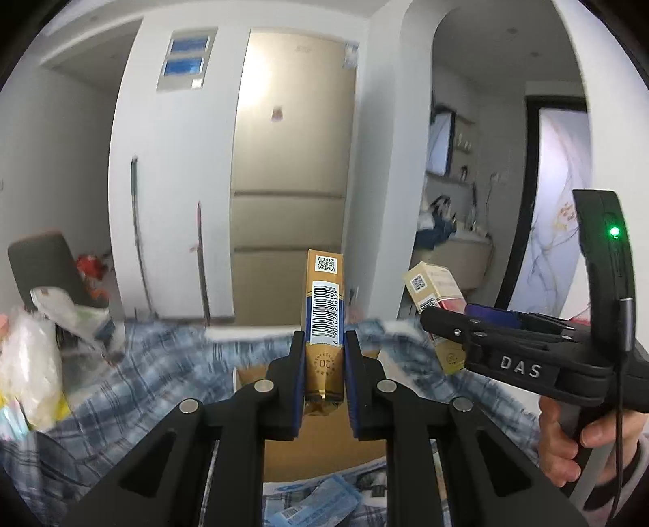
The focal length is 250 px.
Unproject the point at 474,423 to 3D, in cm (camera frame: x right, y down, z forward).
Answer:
(4.3, 4.3, 5.2)

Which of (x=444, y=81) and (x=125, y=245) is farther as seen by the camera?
(x=444, y=81)

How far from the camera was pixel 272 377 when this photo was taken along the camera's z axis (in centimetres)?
8.4

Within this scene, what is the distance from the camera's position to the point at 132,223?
49.12 inches

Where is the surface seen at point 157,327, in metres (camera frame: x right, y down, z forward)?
(-0.297, 0.096, 0.366)

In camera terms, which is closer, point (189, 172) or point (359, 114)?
point (189, 172)

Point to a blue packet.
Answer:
(316, 504)

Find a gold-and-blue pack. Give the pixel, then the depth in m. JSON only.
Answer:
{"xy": [323, 324], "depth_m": 0.113}

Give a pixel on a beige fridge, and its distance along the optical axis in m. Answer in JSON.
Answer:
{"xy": [292, 161], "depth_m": 0.981}

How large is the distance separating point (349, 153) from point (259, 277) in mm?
707

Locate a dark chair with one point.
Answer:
(41, 267)

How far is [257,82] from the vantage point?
2.612 feet

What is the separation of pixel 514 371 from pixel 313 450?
25.7cm

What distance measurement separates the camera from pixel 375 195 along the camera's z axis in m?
1.360

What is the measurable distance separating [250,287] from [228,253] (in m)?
0.518

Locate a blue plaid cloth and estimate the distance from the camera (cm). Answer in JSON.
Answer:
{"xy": [142, 365], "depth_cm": 29.4}

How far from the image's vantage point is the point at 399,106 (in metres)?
1.073

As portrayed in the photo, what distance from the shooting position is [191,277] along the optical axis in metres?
1.509

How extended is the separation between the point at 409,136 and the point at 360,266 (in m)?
0.848

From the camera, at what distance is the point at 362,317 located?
1556 mm

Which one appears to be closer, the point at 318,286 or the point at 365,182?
the point at 318,286

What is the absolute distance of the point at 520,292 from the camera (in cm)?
155.1
